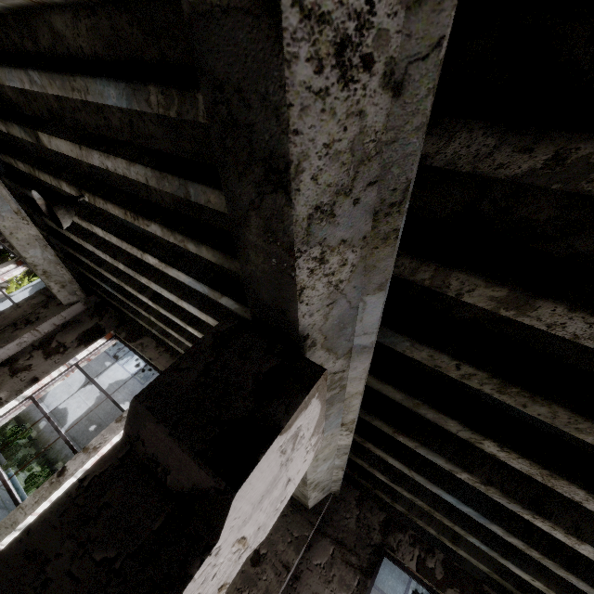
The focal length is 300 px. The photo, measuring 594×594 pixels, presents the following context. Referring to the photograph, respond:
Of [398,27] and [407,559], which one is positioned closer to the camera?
[398,27]

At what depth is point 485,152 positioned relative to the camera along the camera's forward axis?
939 mm

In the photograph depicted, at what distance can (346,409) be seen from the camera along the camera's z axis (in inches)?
79.6

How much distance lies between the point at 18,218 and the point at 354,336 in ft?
20.1

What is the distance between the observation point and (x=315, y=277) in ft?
3.35

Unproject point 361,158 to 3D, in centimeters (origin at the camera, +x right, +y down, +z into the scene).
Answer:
(18, -39, 82)

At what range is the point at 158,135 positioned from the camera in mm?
2137

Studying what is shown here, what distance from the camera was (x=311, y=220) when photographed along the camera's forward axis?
0.86 metres

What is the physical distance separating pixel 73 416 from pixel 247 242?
62.5ft

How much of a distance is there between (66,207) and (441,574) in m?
5.54

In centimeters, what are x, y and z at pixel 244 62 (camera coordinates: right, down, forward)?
(-11, -50, 63)

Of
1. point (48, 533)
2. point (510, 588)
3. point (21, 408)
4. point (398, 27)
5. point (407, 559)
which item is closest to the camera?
point (398, 27)

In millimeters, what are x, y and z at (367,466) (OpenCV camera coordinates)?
(735, 1778, 3117)

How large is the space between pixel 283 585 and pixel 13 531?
3.40 m

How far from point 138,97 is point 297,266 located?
5.42 feet

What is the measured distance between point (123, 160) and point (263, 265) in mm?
1992

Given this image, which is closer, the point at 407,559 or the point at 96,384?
the point at 407,559

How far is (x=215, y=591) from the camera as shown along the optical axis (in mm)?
1119

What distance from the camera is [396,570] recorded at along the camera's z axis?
21250mm

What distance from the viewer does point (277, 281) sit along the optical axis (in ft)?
3.43

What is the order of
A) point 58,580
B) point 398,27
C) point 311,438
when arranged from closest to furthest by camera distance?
1. point 398,27
2. point 58,580
3. point 311,438

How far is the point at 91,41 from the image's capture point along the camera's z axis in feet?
6.41

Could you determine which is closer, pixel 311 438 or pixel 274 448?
pixel 274 448
